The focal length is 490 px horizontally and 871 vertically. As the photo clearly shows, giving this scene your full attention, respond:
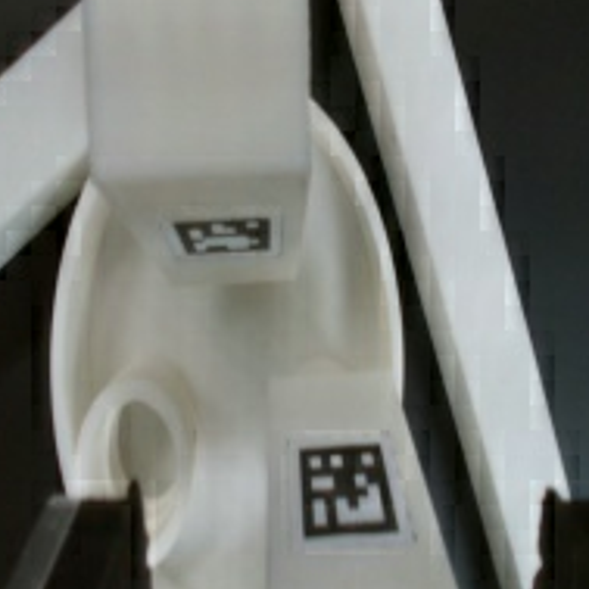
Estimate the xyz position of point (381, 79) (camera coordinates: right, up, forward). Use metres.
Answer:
(0.026, 0.036, 0.143)

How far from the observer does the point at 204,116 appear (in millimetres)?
79

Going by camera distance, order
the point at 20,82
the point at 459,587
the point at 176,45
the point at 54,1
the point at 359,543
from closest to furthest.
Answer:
the point at 176,45 → the point at 359,543 → the point at 20,82 → the point at 54,1 → the point at 459,587

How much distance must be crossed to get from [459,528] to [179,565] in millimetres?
101

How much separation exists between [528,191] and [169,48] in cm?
14.1

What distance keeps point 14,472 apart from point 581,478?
0.202 metres

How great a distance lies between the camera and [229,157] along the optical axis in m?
0.081

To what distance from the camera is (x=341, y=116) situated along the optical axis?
0.556ft

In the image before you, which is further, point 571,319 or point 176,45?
point 571,319

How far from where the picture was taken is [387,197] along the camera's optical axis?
0.560 feet

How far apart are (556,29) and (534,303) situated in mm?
55

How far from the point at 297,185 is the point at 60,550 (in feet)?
0.158

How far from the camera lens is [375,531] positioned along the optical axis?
100mm

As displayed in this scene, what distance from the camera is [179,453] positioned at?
0.149 meters

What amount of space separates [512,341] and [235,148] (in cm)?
10.4

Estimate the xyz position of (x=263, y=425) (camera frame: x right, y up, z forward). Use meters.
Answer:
(-0.011, -0.025, 0.170)

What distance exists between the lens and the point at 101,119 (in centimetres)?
7.8

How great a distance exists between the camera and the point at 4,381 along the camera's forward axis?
17.1 cm

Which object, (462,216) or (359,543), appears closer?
(359,543)

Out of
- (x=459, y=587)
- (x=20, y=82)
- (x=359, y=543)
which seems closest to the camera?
(x=359, y=543)

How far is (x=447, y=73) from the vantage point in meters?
0.141

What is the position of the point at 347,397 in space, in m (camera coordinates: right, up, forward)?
(0.014, -0.016, 0.133)

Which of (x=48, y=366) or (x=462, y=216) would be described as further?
(x=48, y=366)
